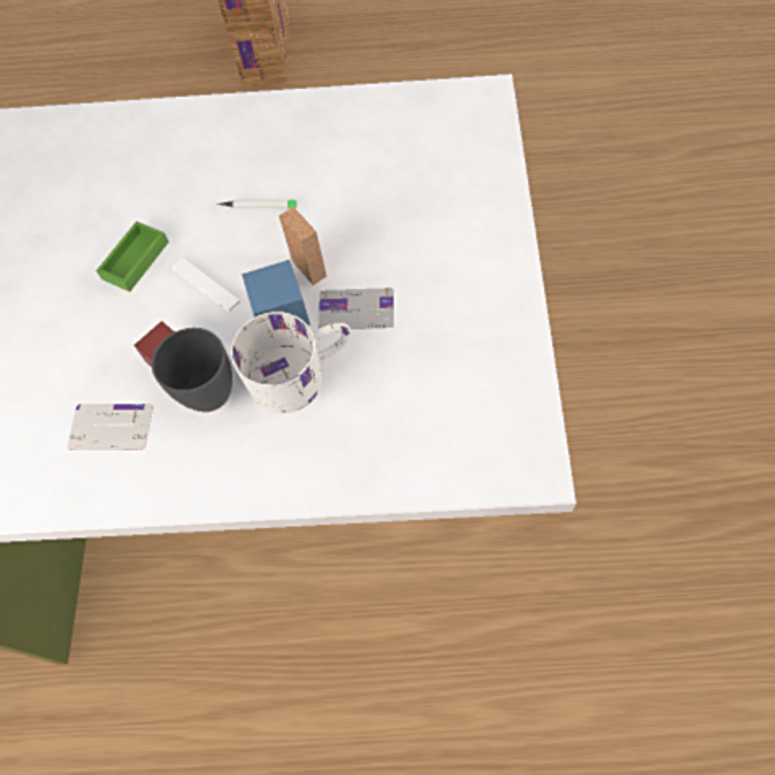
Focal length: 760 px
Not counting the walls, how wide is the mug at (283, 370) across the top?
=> About 83 mm.
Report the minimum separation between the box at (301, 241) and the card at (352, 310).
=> About 12 mm.
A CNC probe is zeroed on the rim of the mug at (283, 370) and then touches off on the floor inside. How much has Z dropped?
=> About 66 mm.
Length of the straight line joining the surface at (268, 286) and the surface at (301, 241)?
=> About 60 mm.
